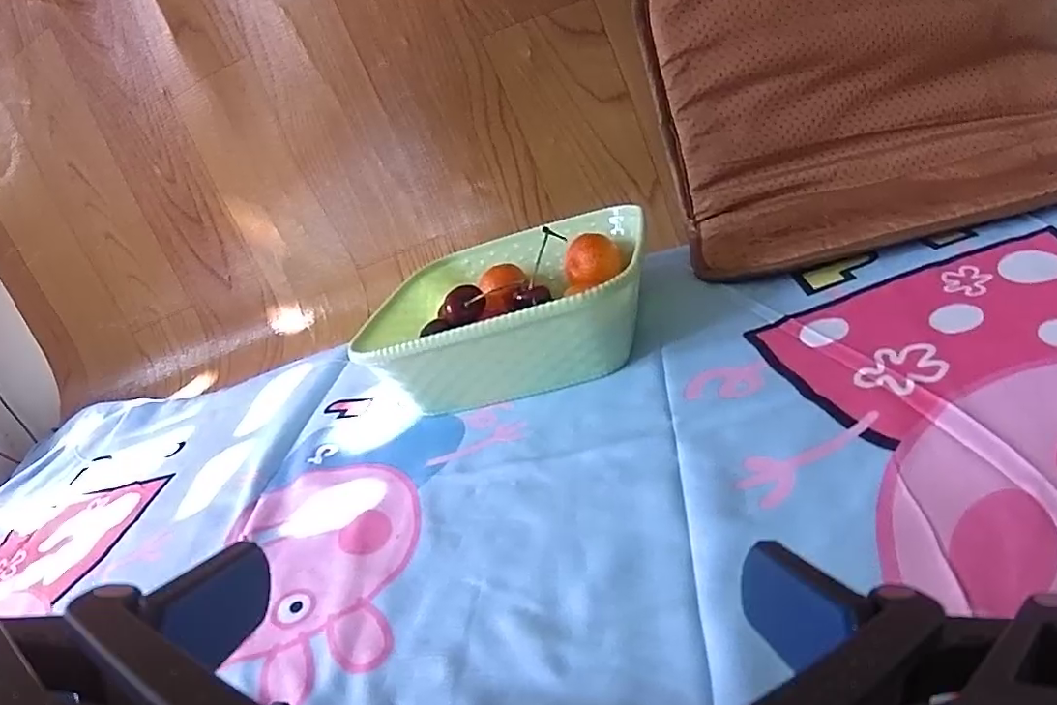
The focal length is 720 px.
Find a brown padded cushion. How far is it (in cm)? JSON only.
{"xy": [888, 76], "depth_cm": 46.4}
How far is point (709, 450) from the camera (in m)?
0.294
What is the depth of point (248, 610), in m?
0.118
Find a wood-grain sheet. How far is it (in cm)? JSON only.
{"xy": [288, 76], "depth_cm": 52.7}
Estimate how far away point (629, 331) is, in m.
0.381
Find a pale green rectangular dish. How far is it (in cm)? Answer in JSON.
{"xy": [520, 357], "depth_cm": 37.9}
